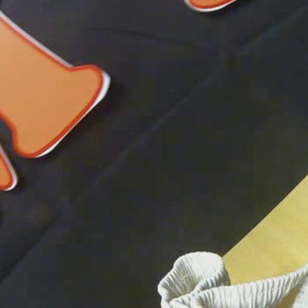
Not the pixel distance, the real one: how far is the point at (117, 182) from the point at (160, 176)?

~6.7 centimetres

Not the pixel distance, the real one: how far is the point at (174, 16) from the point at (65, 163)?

~29.5 centimetres

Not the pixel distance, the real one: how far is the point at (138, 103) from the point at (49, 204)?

~21.7 centimetres

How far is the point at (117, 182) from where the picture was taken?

~42.3 centimetres

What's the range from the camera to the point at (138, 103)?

~41.4 centimetres

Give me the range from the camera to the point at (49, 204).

~41.1 centimetres

